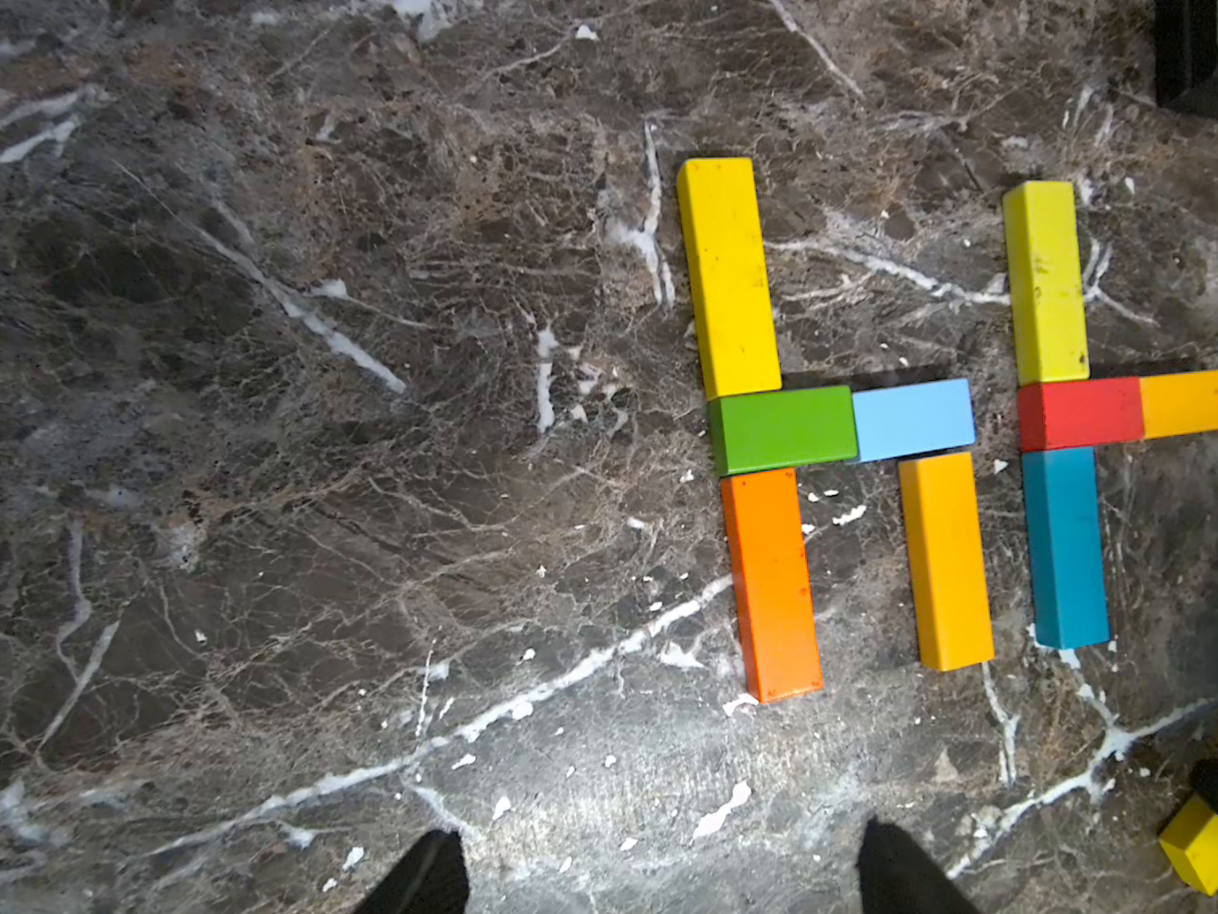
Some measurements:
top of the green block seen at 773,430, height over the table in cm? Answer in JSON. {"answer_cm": 1.5}
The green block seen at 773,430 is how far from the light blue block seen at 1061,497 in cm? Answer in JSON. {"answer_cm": 15.3}
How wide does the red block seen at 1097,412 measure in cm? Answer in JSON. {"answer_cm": 3.0}
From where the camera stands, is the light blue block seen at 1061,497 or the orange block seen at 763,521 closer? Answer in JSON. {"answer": "orange block"}
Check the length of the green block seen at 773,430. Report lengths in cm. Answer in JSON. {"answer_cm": 6.4}
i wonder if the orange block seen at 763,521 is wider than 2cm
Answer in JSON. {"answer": true}
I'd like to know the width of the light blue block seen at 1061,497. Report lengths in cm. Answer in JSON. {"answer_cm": 3.4}
